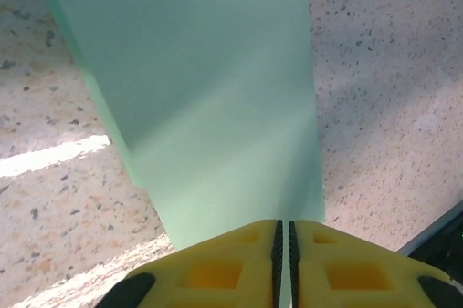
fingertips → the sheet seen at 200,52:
8.0 cm
